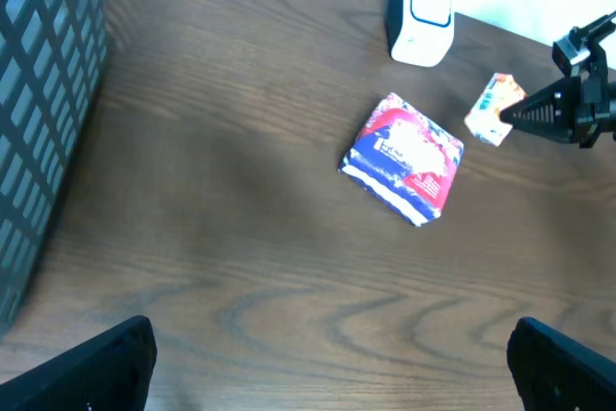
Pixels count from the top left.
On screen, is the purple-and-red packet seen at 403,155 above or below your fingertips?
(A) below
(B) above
B
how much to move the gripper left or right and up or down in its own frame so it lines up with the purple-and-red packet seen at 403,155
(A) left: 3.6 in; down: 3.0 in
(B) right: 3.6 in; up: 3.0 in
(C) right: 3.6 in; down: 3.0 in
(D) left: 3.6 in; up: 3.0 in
C
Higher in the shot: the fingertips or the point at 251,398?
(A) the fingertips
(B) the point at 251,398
A
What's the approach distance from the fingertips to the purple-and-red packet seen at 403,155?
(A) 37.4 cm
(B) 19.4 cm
A
